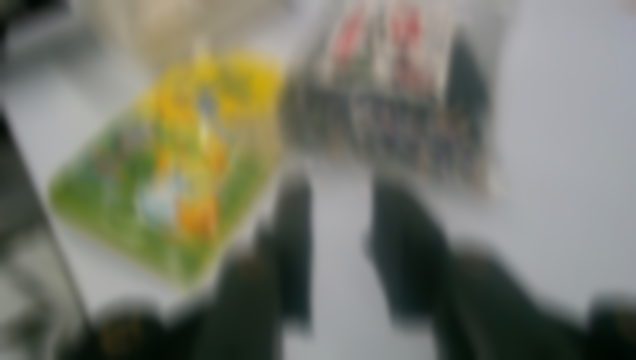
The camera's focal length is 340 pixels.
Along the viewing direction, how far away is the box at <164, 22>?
11.9 inches

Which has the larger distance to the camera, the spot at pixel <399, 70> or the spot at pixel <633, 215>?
The spot at pixel <399, 70>

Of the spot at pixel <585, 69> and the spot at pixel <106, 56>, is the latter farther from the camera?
Yes

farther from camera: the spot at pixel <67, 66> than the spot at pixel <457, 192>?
Yes

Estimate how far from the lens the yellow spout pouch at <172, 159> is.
9.6 inches

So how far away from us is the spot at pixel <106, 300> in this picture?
8.1 inches

